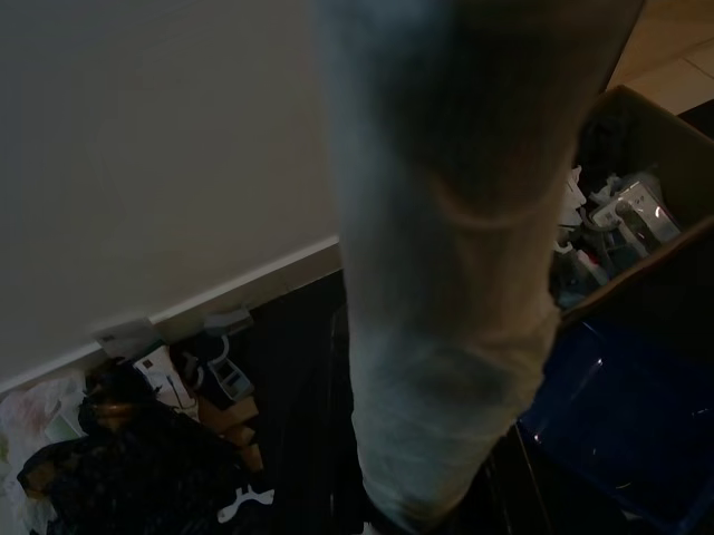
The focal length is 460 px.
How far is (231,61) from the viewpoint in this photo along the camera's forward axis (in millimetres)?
433

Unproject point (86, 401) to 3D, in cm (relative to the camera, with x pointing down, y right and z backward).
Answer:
(18.9, -37.9, -62.2)

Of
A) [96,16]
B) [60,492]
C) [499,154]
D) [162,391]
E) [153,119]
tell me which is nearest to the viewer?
[499,154]

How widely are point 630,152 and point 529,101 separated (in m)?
0.845

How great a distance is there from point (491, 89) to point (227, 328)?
719 mm

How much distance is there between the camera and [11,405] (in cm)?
66.0

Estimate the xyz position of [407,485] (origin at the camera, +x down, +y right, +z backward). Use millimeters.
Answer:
(31, 6, -64)

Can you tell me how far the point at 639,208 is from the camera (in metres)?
0.684

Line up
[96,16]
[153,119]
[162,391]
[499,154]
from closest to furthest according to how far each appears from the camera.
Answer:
[499,154], [96,16], [153,119], [162,391]

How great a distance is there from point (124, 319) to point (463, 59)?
2.337ft

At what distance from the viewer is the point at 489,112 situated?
0.218 ft

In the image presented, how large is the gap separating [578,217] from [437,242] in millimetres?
690

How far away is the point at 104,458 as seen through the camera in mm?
564

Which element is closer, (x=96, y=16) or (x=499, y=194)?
(x=499, y=194)

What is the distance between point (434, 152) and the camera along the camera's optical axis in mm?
70

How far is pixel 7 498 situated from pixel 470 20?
84.8 cm

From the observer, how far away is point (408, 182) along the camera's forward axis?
72mm

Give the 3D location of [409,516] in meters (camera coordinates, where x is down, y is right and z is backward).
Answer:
(0.036, 0.007, -0.065)

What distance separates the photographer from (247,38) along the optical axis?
42.1 centimetres

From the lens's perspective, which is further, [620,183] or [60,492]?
[620,183]

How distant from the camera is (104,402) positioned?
609 mm

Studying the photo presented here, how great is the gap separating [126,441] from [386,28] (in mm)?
636

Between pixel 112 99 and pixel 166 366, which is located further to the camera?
pixel 166 366
